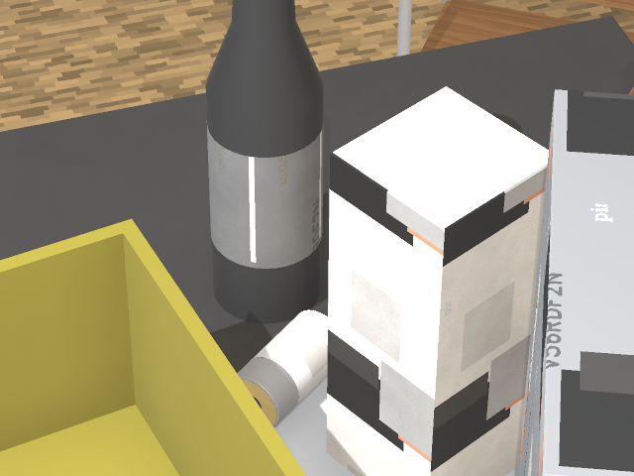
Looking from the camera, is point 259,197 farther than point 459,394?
Yes

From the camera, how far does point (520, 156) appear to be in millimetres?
947

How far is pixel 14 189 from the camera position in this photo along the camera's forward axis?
4.052 ft

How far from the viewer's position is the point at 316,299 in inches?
45.78

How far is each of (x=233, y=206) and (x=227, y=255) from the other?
3.7cm

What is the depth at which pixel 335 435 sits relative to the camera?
106.1 cm

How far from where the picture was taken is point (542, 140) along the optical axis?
4.175 ft

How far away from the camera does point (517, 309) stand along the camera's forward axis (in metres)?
0.989

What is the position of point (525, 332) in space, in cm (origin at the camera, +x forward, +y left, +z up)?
(100.5, -9.8, -4.5)

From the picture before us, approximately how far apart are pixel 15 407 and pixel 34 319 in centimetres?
5.5

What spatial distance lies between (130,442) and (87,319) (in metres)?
0.074

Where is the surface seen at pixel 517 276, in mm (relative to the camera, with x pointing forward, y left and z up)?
(973, -92, -17)

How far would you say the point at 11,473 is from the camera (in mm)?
1063

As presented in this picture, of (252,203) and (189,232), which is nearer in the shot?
(252,203)

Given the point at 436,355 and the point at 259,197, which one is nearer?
the point at 436,355

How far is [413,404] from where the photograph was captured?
0.992 meters

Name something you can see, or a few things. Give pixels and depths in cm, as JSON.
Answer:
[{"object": "battery", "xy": [288, 366], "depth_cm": 108.0}]

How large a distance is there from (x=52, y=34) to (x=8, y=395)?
185.7cm
